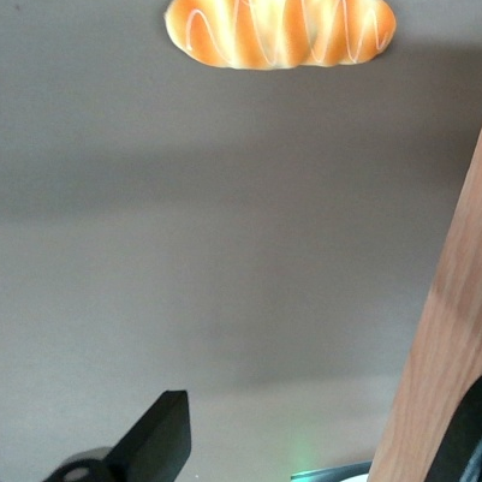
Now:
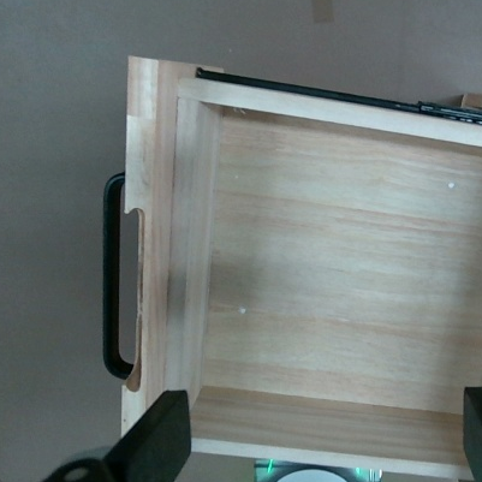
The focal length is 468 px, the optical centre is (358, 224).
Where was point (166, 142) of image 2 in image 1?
out of view
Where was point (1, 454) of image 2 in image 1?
out of view
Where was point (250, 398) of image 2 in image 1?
out of view
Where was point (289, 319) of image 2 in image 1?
hidden
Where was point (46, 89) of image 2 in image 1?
out of view
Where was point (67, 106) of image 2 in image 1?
out of view
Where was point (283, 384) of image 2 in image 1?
out of view
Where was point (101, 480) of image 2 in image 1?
on the gripper
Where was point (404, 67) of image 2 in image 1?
out of view
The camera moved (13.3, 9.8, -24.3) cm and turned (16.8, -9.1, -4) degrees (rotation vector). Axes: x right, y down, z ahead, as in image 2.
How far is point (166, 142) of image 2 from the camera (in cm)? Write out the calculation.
In image 1: out of view, so can't triangulate
Depth by eye ~ 28.1 cm
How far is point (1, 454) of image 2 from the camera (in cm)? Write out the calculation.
In image 1: out of view, so can't triangulate
Depth by eye ~ 69.9 cm
